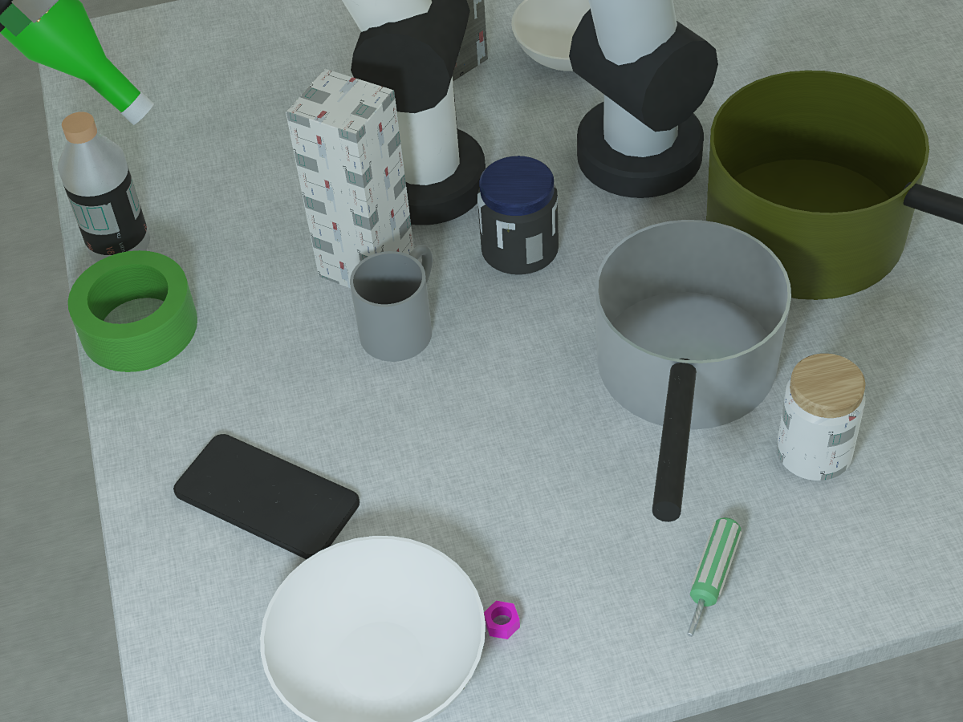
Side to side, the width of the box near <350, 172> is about 0.10 metres.
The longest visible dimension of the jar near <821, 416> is 0.11 metres.
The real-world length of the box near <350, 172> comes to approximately 0.17 metres.
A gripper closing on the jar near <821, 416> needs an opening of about 0.06 metres.
